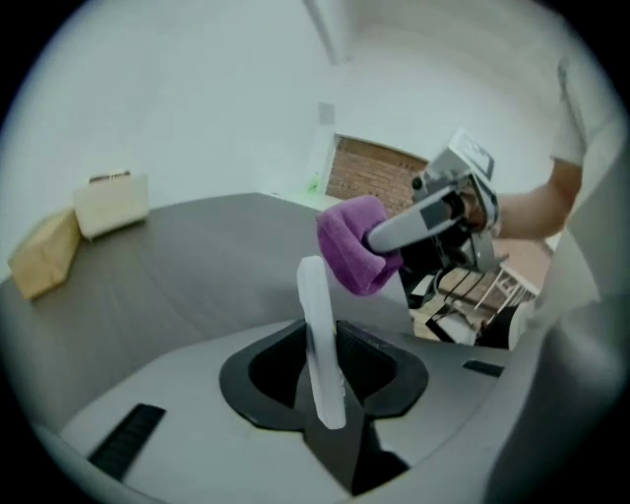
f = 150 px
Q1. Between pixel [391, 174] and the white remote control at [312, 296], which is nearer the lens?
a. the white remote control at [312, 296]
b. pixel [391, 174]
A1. a

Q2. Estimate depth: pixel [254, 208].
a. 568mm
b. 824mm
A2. a

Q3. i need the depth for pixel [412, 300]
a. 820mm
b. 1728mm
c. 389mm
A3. a

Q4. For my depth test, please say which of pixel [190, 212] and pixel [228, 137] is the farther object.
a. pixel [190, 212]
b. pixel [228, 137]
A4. b

